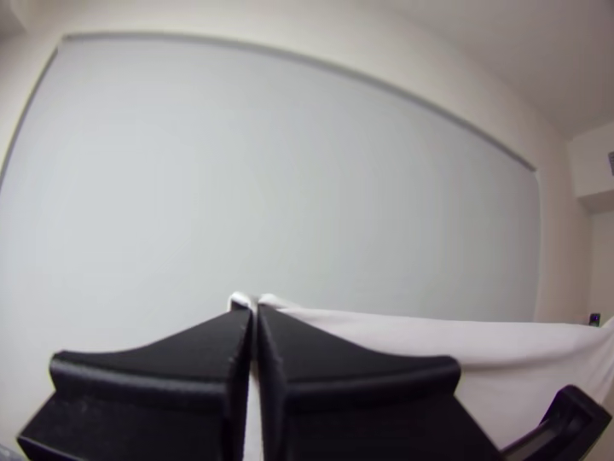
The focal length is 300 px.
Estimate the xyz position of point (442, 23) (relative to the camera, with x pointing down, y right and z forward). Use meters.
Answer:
(-0.852, 0.617, 0.914)

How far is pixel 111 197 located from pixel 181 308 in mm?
290

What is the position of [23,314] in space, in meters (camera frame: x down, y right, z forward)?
(0.211, -0.674, 0.442)

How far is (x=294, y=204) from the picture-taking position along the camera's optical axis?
64.1cm

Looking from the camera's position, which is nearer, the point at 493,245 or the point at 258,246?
the point at 258,246

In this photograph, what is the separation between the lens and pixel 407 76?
82.5 cm

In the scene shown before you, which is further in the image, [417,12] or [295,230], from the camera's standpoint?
[417,12]

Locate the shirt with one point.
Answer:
(537, 346)

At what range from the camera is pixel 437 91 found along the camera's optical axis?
0.86m

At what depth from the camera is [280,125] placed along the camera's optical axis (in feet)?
2.17

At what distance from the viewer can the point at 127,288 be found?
20.68 inches

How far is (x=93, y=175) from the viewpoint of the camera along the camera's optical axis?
20.86 inches

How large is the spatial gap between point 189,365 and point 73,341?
696 millimetres

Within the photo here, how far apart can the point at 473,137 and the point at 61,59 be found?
1.33 meters

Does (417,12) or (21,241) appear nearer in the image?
(21,241)

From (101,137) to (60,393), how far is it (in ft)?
2.35

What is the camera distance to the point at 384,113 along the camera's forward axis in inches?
29.56

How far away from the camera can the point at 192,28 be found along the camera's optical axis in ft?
2.11
